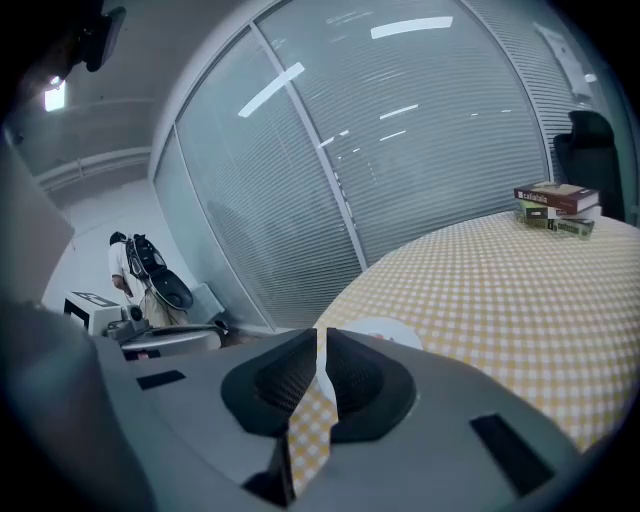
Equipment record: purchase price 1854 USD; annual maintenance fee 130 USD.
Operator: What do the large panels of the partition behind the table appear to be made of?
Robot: Glass
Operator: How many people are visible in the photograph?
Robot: One person
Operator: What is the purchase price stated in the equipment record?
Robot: The stated purchase price is 1854 USD.
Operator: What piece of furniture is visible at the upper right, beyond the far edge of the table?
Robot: A black chair
Operator: What's the distance from my viewpoint to the plate at <386, 331> (cm)? Answer in a sentence.
Robot: The estimated depth of the plate at <386, 331> from the camera is 21.6 centimeters.
